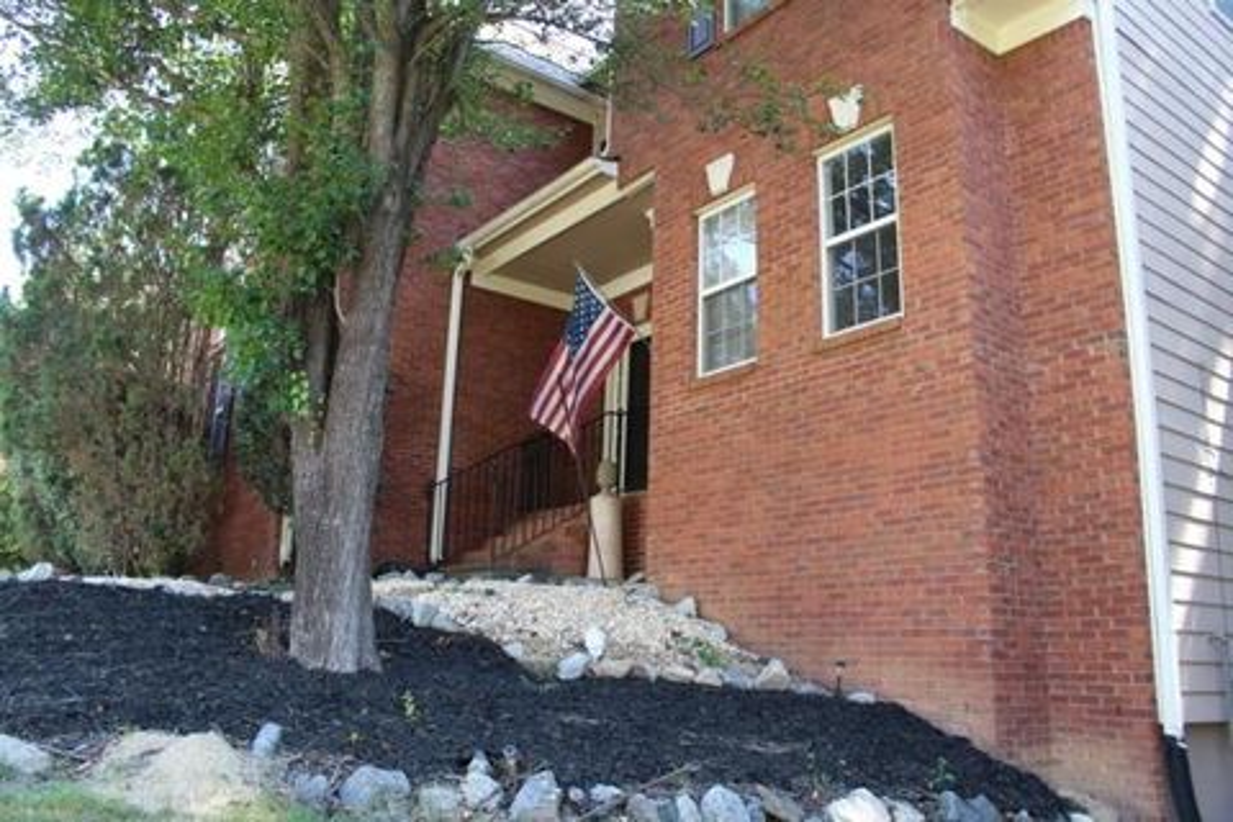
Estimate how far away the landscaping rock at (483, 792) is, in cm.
418.4
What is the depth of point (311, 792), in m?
4.078
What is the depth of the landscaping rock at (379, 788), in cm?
409.0
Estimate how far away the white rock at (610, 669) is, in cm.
676.6
